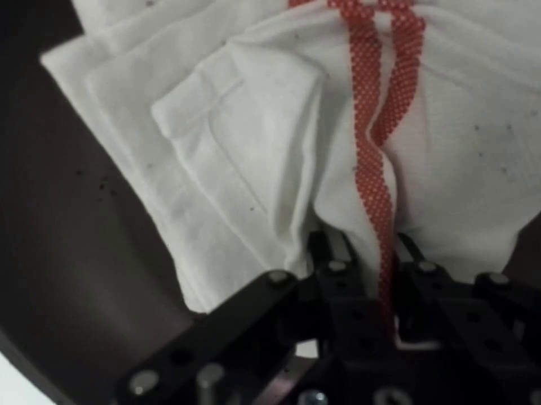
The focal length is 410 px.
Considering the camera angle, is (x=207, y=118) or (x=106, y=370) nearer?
(x=207, y=118)

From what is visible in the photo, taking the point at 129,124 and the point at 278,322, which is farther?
the point at 129,124

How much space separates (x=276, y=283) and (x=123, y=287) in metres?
0.135

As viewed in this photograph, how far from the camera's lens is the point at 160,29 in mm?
156

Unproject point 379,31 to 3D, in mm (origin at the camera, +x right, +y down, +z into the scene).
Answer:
(37, -58, 140)

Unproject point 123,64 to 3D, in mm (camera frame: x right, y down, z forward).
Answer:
(-55, -51, 155)

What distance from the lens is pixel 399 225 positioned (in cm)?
15.6

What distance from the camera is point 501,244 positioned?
6.02 inches

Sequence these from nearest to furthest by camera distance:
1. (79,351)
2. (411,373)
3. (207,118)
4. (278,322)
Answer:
1. (411,373)
2. (278,322)
3. (207,118)
4. (79,351)

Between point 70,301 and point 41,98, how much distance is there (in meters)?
0.100

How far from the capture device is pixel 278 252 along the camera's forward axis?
163 mm

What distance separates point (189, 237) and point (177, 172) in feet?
0.086

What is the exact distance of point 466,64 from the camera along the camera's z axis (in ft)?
0.461

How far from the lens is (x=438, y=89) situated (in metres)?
0.145

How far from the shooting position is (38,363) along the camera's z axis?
20.5cm

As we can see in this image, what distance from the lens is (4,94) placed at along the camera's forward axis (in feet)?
0.578

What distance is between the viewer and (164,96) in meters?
0.159

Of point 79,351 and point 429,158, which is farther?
point 79,351

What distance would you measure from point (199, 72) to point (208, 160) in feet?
0.108

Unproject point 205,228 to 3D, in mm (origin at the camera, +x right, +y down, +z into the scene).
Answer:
(-26, 11, 168)

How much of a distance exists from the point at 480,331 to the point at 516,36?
10.2 centimetres

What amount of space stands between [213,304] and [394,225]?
79 millimetres

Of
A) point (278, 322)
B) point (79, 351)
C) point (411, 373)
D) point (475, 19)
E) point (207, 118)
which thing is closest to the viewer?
point (411, 373)
